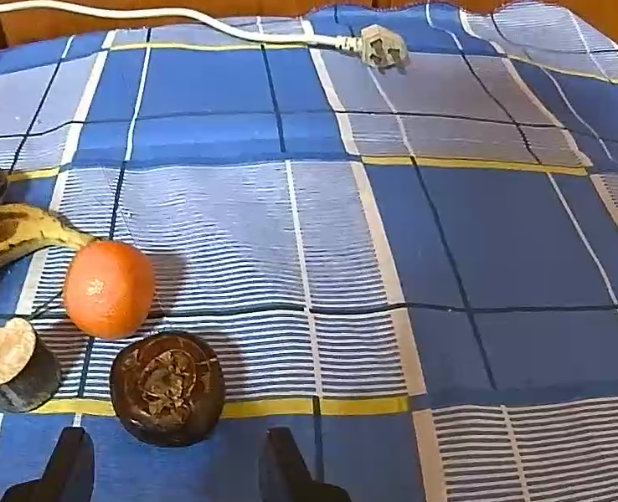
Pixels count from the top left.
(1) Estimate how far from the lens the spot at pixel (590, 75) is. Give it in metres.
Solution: About 0.435 metres
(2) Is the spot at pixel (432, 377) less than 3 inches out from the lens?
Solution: No
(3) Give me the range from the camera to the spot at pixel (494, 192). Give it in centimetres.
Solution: About 29.4 centimetres
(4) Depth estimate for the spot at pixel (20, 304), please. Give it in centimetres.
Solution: About 21.4 centimetres
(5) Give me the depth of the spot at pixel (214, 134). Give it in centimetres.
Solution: About 31.2 centimetres
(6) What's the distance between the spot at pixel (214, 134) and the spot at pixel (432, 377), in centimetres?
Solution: About 19.6 centimetres
